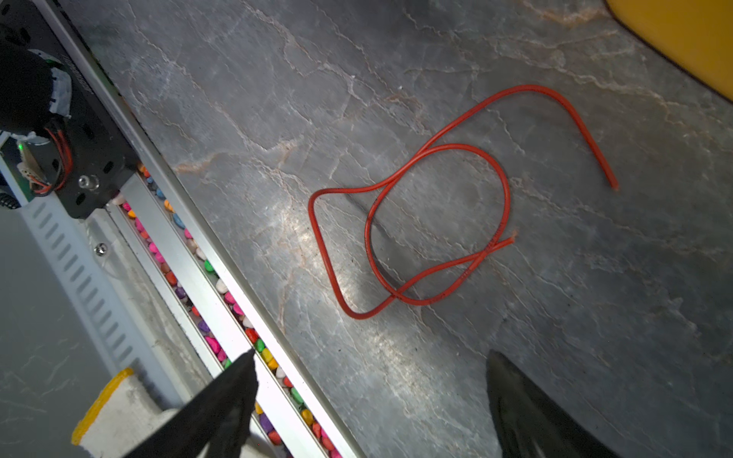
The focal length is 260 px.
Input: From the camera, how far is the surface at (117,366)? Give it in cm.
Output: 20.4
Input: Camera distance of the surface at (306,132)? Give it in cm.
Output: 18.2
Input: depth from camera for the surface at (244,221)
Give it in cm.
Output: 18.9
